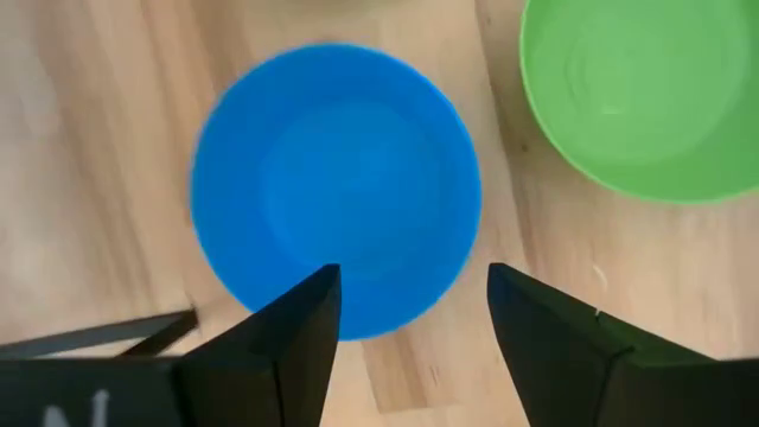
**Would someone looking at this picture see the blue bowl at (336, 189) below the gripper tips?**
No.

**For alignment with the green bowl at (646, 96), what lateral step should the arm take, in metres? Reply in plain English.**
Relative to the jaws, the side-to-side position of the green bowl at (646, 96) is 0.112 m to the right.

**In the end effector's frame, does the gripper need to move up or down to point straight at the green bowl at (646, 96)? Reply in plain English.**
In gripper coordinates, the vertical direction toward the green bowl at (646, 96) is up.

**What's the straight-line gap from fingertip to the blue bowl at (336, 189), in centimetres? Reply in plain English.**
From the fingertips, the distance to the blue bowl at (336, 189) comes to 10.0 cm.

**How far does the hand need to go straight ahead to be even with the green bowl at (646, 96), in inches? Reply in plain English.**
The fingertips would draw level with the green bowl at (646, 96) after a forward move of 3.5 in.

